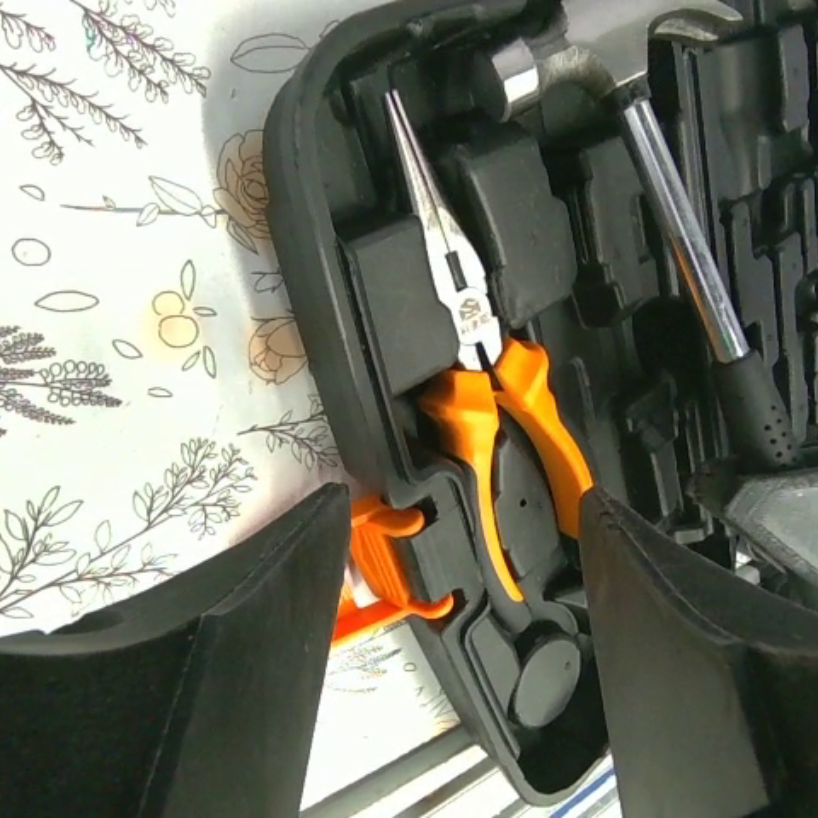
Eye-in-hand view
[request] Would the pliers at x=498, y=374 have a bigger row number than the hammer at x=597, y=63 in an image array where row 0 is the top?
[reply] yes
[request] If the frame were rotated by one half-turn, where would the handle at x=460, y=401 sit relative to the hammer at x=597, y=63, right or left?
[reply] right
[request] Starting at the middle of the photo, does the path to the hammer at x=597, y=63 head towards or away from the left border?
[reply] away from
